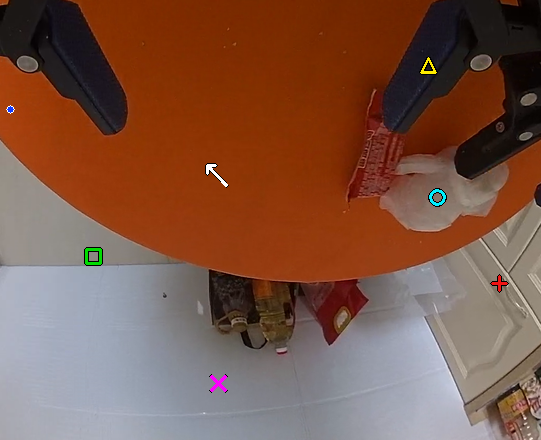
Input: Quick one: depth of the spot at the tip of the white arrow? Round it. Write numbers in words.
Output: Seventeen centimetres
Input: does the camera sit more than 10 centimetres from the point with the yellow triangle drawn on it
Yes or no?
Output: No
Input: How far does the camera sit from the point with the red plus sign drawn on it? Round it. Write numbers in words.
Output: Seventy-one centimetres
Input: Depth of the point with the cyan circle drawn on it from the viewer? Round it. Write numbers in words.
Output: Seventeen centimetres
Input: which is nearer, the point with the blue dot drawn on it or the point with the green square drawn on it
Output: The point with the blue dot drawn on it
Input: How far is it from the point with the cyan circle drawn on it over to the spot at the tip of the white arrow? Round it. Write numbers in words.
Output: Thirteen centimetres
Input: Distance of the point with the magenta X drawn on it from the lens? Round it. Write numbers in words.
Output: Eighty-one centimetres
